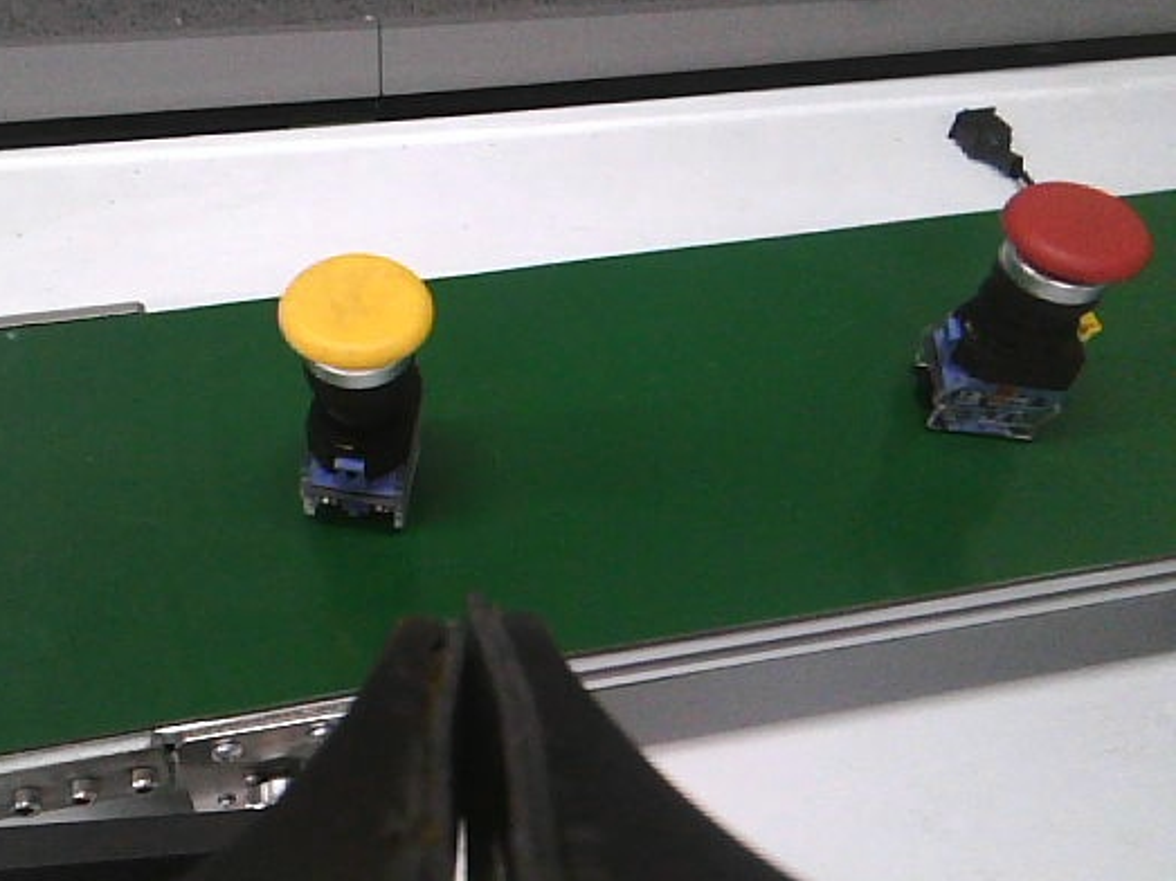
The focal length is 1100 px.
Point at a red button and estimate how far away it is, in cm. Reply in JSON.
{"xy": [1073, 232], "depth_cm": 29.1}
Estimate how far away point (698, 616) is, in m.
0.303
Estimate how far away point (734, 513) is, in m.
0.325
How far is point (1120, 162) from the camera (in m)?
0.543
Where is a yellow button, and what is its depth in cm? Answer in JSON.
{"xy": [354, 311], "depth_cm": 25.8}
